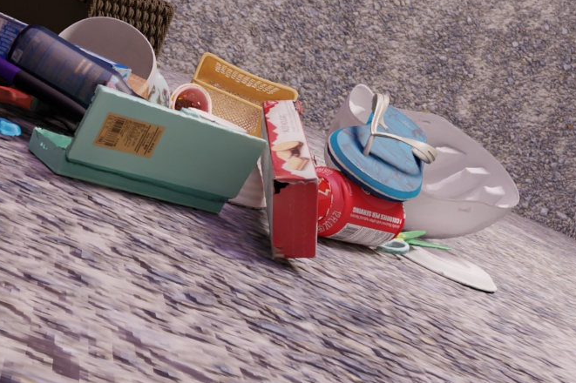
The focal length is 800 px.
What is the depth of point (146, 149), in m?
0.670
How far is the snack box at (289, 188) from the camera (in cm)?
78.4
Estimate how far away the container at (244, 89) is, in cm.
141.2
